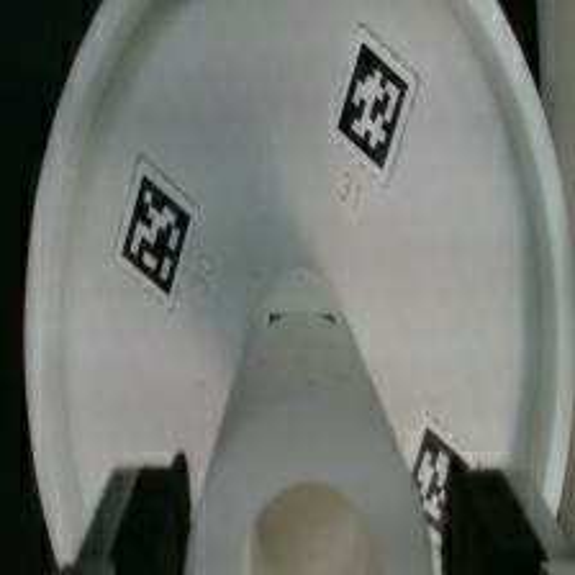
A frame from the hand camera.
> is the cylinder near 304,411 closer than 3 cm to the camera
nope
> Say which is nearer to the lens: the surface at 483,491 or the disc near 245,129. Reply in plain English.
The surface at 483,491, I think.
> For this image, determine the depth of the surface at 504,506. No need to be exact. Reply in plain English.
The depth is 8 cm.
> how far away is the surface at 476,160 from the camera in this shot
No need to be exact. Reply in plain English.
Close to 16 cm.
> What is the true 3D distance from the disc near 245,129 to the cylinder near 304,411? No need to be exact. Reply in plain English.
About 10 cm apart.
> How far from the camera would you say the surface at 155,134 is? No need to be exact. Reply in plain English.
The depth is 16 cm.
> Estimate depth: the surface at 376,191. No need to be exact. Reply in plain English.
I'd say 16 cm.
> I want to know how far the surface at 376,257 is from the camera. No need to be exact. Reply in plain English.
16 cm.
